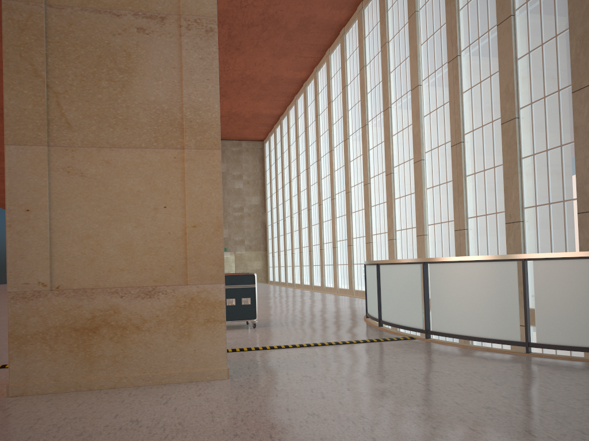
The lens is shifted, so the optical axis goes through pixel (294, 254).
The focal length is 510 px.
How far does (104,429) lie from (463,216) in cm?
1763

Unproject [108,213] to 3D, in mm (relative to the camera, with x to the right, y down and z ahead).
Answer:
(-2721, -587, 7467)

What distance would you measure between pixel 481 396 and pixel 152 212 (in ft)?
17.1

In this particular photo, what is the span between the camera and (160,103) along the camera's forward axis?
7.68m

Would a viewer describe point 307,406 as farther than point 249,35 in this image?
No

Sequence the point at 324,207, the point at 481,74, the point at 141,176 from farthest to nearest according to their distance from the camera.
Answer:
1. the point at 324,207
2. the point at 481,74
3. the point at 141,176

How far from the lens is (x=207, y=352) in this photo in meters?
7.70

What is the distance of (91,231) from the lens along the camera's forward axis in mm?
7404

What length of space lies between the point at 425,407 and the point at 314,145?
3707 cm

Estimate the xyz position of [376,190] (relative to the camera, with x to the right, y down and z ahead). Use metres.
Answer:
(4.71, -3.65, 29.24)

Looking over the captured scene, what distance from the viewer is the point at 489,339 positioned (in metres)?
9.52

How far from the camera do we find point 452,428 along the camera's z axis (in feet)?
16.8

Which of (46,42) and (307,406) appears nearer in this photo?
(307,406)

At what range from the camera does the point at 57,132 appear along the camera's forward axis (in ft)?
24.1

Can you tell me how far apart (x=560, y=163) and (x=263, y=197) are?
49.1m

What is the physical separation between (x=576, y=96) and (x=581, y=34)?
1.69 m

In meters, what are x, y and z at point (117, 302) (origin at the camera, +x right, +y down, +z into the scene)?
(-2.58, 0.72, 7.43)

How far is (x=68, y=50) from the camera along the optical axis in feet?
24.3

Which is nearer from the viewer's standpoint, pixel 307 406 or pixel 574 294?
pixel 307 406

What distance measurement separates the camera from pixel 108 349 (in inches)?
290

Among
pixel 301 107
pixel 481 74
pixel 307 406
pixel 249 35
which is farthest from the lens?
pixel 301 107

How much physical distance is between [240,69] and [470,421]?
1527 inches

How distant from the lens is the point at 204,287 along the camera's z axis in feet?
25.3
